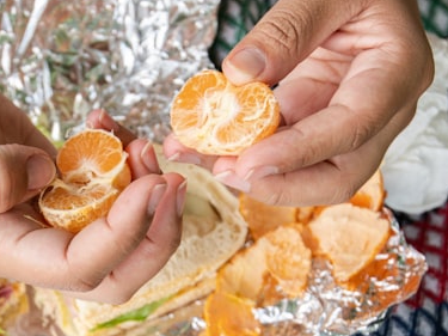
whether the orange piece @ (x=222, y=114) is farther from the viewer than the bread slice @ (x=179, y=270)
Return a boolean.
False
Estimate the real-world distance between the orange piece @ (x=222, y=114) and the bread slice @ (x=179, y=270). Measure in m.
0.13
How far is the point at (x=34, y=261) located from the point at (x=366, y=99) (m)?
0.15
